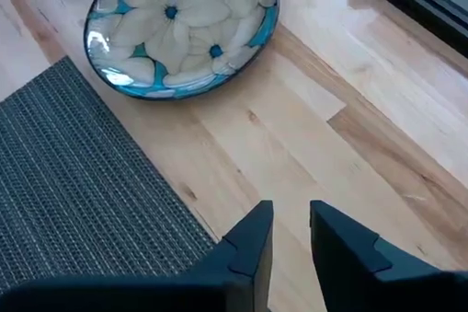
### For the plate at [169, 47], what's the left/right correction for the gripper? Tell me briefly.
I'd say 12.1 cm to the left.

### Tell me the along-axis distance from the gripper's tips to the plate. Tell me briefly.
Something like 25.2 cm.

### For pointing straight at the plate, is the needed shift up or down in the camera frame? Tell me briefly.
Up, as the camera sees it.

